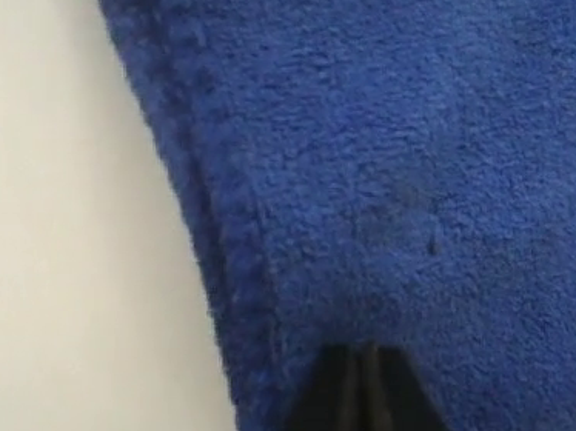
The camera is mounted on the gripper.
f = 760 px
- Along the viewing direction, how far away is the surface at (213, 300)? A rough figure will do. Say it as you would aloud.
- Eleven centimetres
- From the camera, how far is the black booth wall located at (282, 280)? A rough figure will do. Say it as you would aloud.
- No black booth wall in view
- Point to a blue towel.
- (505, 97)
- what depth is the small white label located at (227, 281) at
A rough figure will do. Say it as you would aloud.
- Not in frame
